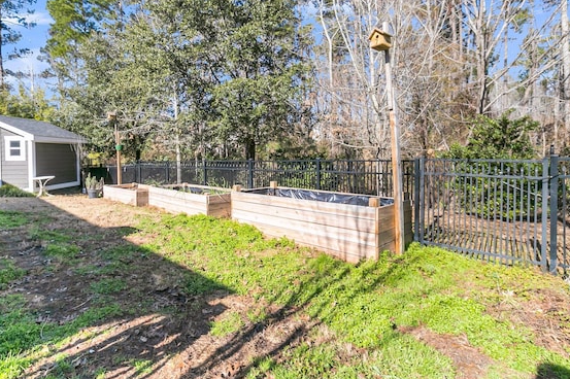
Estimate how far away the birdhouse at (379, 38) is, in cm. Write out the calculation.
Edges: (368, 39), (391, 39)
Real size: about 30.1 cm
Size in the image = 391 - 368 = 23 px
Focal length: about 310 px
Distance from the camera = focal length * real size / size in the image = 310 * 30.1 / 23 = 405.7 cm
